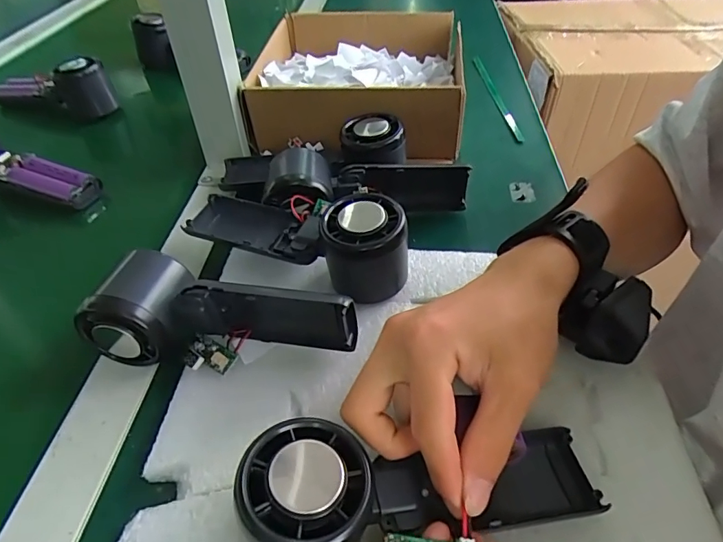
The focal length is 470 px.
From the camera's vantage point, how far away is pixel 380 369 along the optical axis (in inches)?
8.66

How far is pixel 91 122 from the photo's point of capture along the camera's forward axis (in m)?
0.567

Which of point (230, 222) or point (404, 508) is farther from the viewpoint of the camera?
point (230, 222)

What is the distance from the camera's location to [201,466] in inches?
9.66

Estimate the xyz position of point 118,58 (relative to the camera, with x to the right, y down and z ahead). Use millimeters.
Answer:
(-561, -492, 1098)

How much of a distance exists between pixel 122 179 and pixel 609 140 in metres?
0.787

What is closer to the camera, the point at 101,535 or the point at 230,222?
the point at 101,535

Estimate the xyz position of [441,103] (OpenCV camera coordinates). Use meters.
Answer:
(0.071, -0.147, 0.416)

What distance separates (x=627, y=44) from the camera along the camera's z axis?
89.0cm

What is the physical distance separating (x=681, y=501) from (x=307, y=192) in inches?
11.37

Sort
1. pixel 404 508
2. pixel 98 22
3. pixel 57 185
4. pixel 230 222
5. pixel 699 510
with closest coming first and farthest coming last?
pixel 404 508
pixel 699 510
pixel 230 222
pixel 57 185
pixel 98 22

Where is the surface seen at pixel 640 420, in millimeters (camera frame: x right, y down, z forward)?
(152, 81, 259)

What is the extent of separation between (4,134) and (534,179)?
2.125 ft

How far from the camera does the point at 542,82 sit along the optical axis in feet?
2.630

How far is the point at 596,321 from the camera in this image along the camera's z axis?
25.7 centimetres

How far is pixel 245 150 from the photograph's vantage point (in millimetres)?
476

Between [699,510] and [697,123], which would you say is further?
[697,123]

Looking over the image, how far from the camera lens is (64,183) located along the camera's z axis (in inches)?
16.85

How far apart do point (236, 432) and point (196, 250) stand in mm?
154

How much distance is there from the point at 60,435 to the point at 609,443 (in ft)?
0.994

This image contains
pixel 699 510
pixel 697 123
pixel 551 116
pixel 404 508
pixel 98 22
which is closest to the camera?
pixel 404 508

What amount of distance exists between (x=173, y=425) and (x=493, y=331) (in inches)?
7.15

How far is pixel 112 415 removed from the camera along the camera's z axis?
282mm
